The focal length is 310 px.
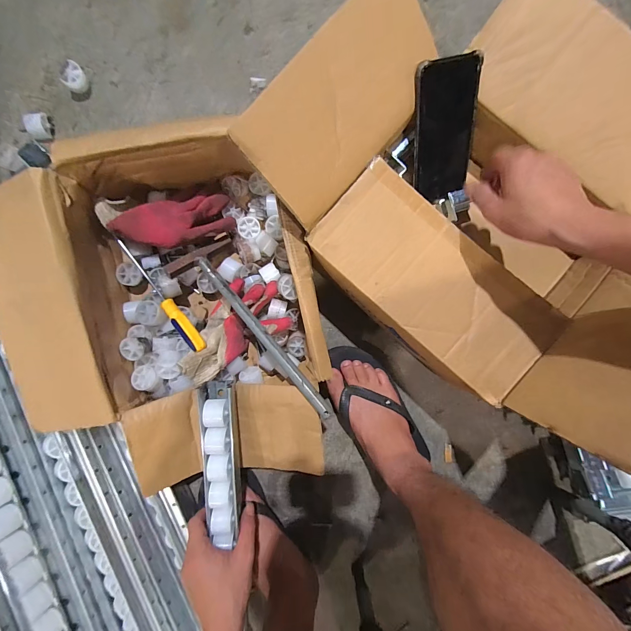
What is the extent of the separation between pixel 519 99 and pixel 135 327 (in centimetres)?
60.5

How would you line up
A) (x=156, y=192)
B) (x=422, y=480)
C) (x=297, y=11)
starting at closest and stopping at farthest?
1. (x=422, y=480)
2. (x=156, y=192)
3. (x=297, y=11)

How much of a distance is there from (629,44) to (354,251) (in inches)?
14.91

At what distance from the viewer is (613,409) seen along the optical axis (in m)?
0.28

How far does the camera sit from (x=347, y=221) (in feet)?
1.28

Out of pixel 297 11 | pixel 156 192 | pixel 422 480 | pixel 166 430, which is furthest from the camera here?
pixel 297 11

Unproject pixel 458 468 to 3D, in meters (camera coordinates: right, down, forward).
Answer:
(0.246, 0.263, 0.540)

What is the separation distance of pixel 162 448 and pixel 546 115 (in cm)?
65.4

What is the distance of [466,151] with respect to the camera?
0.43 meters

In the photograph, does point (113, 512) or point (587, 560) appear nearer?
point (113, 512)

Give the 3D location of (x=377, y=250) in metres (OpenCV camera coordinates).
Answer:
(0.077, -0.080, 0.387)

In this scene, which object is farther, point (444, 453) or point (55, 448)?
point (444, 453)

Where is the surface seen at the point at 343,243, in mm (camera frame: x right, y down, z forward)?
(35, -89, 388)

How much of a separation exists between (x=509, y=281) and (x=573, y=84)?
24.7 centimetres

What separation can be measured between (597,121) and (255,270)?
0.47 meters

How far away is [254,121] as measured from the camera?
316mm

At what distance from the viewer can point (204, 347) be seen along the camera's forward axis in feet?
1.52

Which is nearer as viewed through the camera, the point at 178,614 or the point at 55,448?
the point at 55,448

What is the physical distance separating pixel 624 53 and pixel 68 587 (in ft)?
3.13

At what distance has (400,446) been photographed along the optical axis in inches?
18.05

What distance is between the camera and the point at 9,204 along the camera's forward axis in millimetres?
374

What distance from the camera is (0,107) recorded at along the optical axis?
1.628 feet

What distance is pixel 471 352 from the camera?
38.4cm
